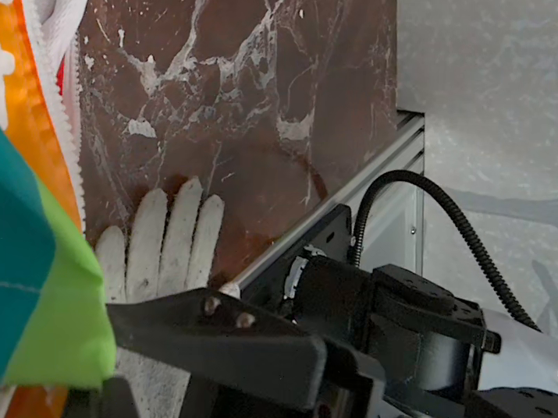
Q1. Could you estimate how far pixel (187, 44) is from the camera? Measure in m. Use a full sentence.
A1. Along the camera's viewing axis, pixel (187, 44) is 0.347 metres out.

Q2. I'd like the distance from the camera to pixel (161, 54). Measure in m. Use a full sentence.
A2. The camera's distance to pixel (161, 54) comes out to 0.327 metres.

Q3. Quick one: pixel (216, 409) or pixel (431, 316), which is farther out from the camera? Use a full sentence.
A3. Of pixel (431, 316) and pixel (216, 409), the one sitting further away is pixel (431, 316).

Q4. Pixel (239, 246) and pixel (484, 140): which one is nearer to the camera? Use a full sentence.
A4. Looking at pixel (239, 246) and pixel (484, 140), what sits nearer the lens is pixel (239, 246).

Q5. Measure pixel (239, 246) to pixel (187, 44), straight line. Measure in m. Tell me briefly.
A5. Straight-line distance, pixel (239, 246) to pixel (187, 44): 0.171 metres.

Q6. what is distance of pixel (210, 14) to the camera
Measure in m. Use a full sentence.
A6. Pixel (210, 14) has a depth from the camera of 0.360 metres.

